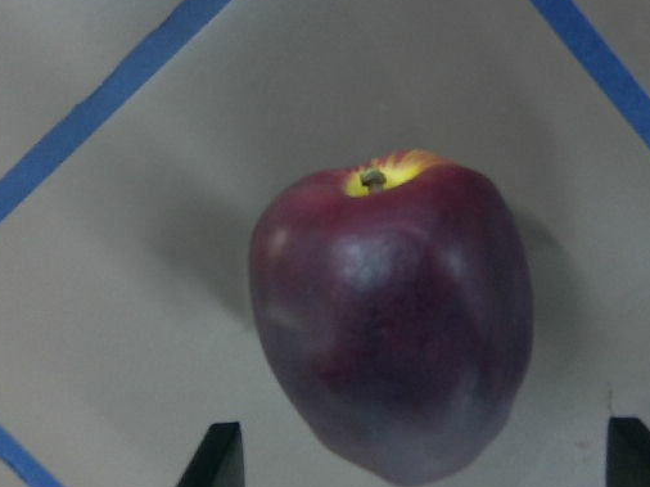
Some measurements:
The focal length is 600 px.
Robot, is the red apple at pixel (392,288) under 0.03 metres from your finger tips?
no

